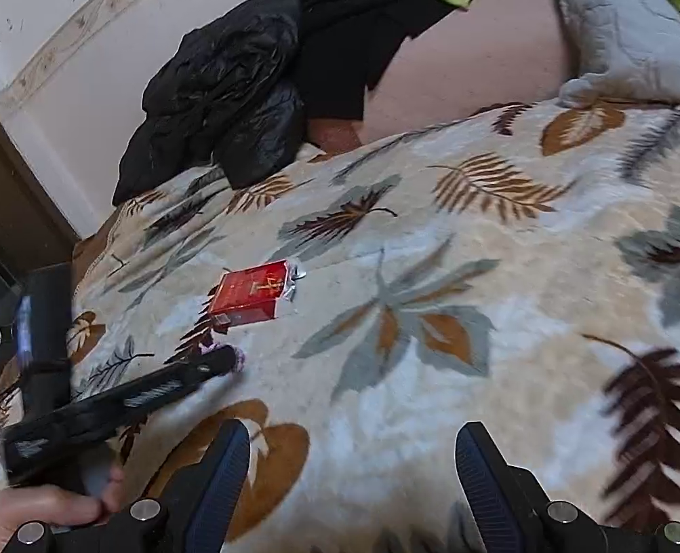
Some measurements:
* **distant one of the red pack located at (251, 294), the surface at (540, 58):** the surface at (540, 58)
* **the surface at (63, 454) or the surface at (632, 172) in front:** the surface at (63, 454)
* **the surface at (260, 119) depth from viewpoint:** 25 inches
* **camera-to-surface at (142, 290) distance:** 21 inches
